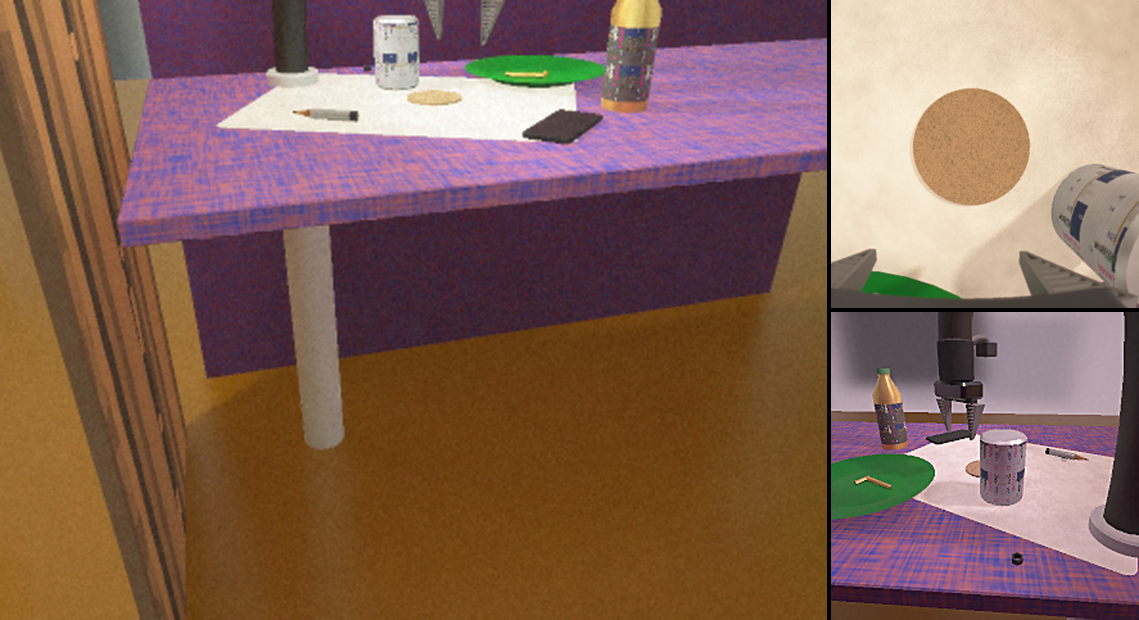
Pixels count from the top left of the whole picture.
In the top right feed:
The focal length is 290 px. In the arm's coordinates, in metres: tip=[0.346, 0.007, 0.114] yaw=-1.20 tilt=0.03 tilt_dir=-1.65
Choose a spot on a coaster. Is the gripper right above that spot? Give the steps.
Coaster: at (972, 146)
Spot straight below the gripper: (948, 214)
Error right in the picture ≈ 0.017 m
Error up in the picture ≈ 0.053 m
Picture right, in the arm's axes = (cos(yaw), sin(yaw)) = (cos(-1.20), sin(-1.20)) = (0.362, -0.932)
Picture up, in the arm's axes = (-sin(yaw), cos(yaw)) = (0.932, 0.362)
Move = error right * picture right + error up * picture up = 0.017 * (0.362, -0.932) + 0.053 * (0.932, 0.362) = (0.056, 0.003) m
Goal = tip + move = (0.346, 0.007) + (0.056, 0.003) = (0.402, 0.010) m
Distance to move = sqrt(0.056^2 + 0.003^2) = 0.056 m
Lined up (within 0.02 m)? 0.056 >= 0.02, so no
